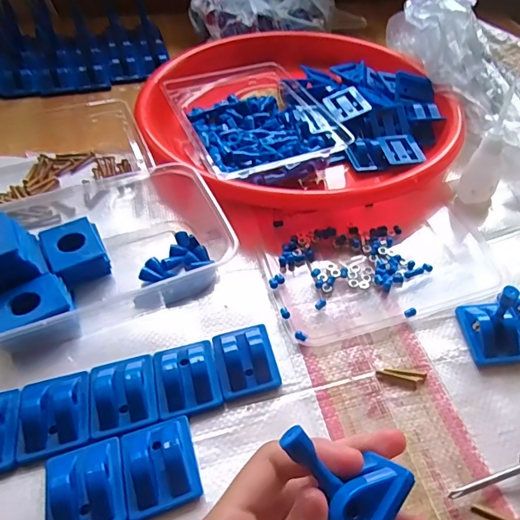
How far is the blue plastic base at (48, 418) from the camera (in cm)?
24.1
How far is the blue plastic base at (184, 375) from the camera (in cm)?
25.9
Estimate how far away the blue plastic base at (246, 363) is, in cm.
26.9
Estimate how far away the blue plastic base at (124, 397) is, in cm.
24.8
